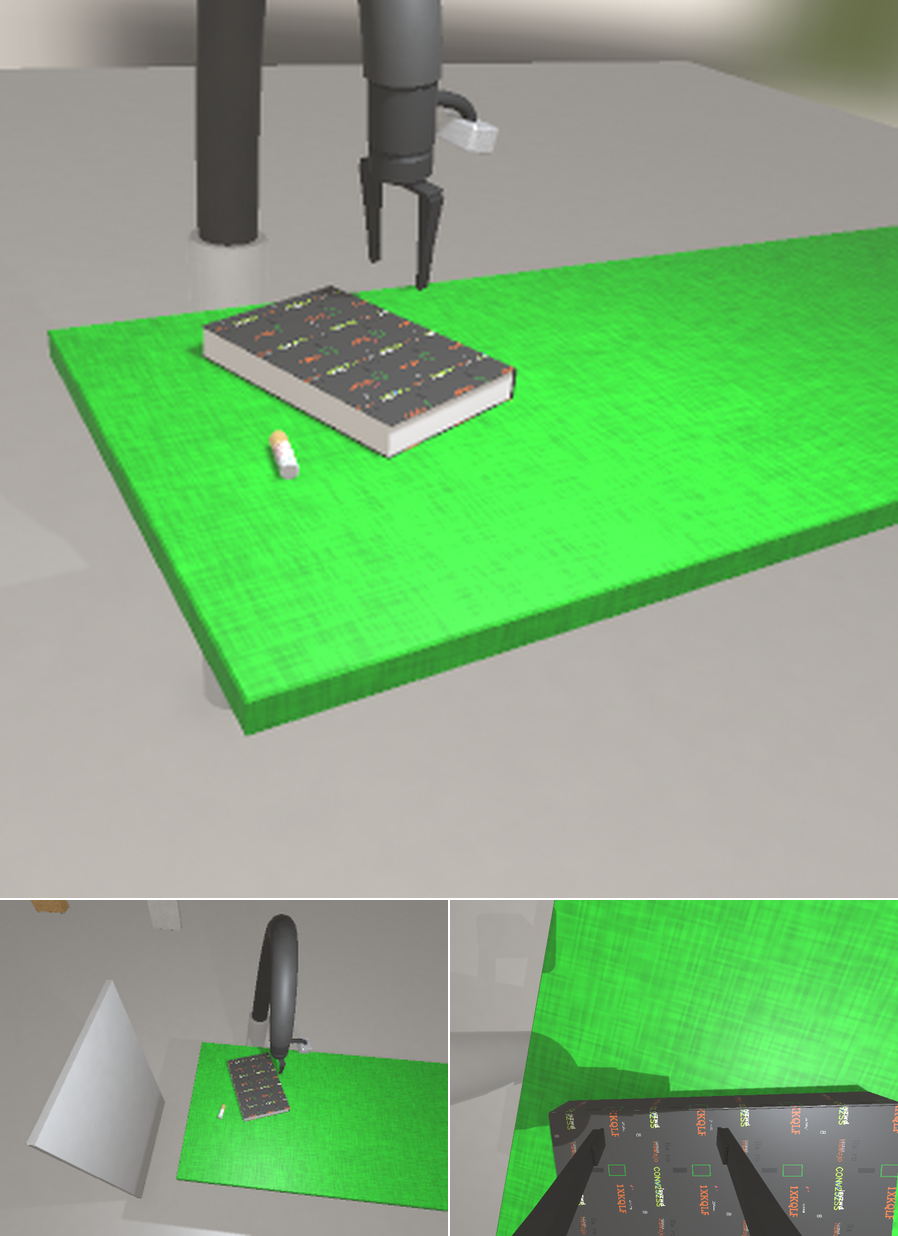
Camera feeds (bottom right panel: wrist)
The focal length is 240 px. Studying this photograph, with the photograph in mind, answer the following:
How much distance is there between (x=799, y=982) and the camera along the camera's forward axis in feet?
0.57

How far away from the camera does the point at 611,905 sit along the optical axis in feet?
0.57

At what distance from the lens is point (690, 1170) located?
0.556 ft

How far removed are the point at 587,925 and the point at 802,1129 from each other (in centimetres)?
21.2

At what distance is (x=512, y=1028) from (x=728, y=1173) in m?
1.00

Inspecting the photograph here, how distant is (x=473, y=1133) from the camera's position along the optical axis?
97.0 centimetres

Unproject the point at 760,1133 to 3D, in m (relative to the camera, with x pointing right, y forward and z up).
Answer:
(0.058, 0.162, -0.045)

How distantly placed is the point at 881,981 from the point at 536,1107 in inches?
11.18

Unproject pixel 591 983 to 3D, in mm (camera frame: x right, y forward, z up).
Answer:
(-65, 183, 66)

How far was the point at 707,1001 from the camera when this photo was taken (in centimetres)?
18.0

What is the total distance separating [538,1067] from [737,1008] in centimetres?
17.1

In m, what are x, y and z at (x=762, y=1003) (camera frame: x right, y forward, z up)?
(0.065, 0.177, 0.047)

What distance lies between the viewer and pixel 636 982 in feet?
0.59

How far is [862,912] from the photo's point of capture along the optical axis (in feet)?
0.54

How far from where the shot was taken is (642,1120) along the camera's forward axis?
16.6 cm

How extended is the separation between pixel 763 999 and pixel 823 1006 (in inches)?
1.67

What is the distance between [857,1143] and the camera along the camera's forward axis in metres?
0.16

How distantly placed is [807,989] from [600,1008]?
155 millimetres
